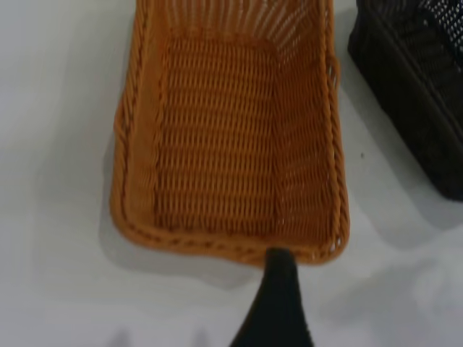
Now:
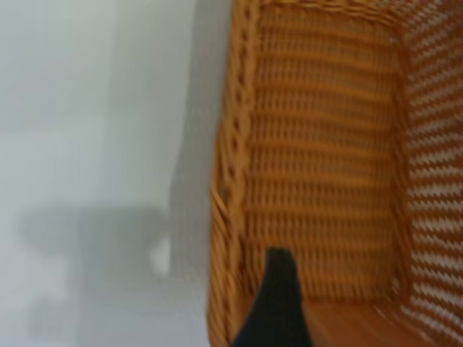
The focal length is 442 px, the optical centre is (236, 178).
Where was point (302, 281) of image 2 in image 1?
[202, 219]
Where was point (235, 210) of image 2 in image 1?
[132, 139]
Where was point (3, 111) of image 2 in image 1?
out of view
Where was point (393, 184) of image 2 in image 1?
[272, 154]
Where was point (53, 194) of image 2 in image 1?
[16, 157]
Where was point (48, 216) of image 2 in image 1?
[11, 171]
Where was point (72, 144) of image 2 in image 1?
[31, 125]
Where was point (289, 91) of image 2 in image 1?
[192, 91]
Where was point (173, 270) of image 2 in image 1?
[104, 211]
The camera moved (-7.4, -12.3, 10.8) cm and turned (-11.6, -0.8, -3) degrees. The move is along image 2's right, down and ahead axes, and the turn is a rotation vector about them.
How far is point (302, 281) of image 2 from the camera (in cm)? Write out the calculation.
In image 1: (202, 219)
Lens distortion: small
Without the rotation = (202, 219) rotated by (11.6, 0.8, 3) degrees = (208, 128)
Parallax in y = 128 - 281 = -153 px
Pixels from centre = 128 - 178 = -50 px
Depth = (focal length * move down - pixels from centre * move ahead) / parallax = (442 * (-12.3) - (-50) * 10.8) / (-153) = (-5436.6 - (-540)) / (-153) = -4896.6 / (-153) = 32.0 cm
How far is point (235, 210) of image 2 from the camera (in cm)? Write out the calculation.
In image 1: (132, 139)
Lens distortion: small
Without the rotation = (132, 139) rotated by (11.6, 0.8, 3) degrees = (139, 41)
Parallax in y = 41 - 210 = -169 px
Pixels from centre = 41 - 178 = -137 px
Depth = (focal length * move down - pixels from centre * move ahead) / parallax = (442 * (-12.3) - (-137) * 10.8) / (-169) = (-5436.6 - (-1479.6)) / (-169) = -3957 / (-169) = 23.4 cm
